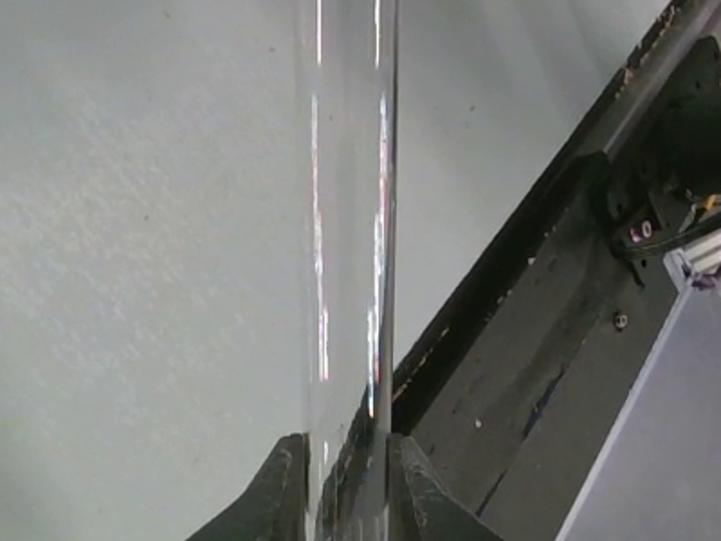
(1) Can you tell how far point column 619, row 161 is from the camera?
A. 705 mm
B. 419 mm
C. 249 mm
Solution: B
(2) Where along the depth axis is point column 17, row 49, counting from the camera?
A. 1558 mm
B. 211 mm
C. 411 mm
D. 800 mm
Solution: B
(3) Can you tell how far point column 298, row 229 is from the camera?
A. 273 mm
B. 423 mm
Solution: A
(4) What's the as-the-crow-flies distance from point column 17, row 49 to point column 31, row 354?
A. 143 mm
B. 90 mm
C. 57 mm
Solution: B
